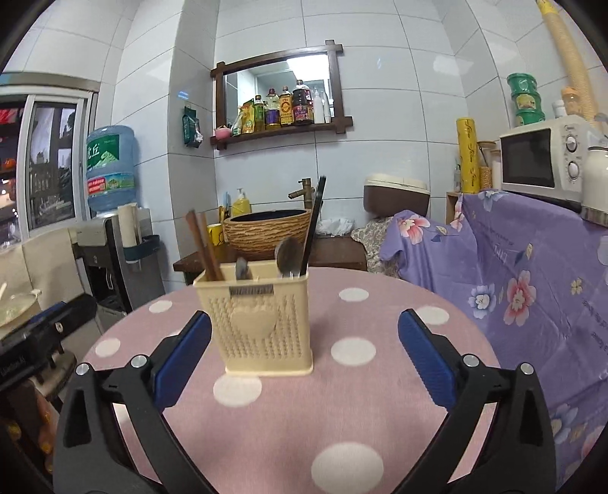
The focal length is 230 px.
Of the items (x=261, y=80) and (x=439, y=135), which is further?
(x=261, y=80)

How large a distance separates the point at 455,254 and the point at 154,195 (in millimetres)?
1268

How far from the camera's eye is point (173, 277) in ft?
3.283

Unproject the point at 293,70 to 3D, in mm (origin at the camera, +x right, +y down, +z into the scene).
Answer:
(-62, -976, 1044)

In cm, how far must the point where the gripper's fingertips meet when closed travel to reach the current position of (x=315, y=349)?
26.6

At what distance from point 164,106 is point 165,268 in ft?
2.558

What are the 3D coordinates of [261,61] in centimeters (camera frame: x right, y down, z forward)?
(-24.7, -103.6, 100.4)

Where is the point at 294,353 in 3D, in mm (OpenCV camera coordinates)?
(-14, 147, 292)

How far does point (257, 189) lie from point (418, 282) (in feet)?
3.097

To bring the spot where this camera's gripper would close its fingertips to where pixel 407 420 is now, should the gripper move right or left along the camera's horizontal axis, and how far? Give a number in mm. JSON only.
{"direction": "right", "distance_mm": 119}

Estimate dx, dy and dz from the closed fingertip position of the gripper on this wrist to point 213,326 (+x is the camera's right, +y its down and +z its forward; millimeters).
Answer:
(-121, 70, 148)

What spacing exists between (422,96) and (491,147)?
0.472 m

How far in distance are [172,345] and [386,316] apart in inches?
16.71

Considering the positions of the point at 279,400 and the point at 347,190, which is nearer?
the point at 279,400

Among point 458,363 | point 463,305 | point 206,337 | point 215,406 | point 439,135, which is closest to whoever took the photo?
point 458,363

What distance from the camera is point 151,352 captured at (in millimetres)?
337

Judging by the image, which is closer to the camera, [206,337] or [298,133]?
[206,337]

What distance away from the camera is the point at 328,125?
102.3 centimetres

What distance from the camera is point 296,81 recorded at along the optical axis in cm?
106.2

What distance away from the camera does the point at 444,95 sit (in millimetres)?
926

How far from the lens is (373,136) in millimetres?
1072

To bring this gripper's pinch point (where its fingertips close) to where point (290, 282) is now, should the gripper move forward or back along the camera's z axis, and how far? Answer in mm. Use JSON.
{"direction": "forward", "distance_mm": 129}

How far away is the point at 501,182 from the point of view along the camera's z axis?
2.209ft

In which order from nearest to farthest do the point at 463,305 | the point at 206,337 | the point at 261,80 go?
the point at 206,337 < the point at 463,305 < the point at 261,80

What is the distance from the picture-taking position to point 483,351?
0.865 feet

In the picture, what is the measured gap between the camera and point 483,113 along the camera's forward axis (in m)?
0.770

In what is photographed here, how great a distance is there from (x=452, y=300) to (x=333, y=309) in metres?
0.456
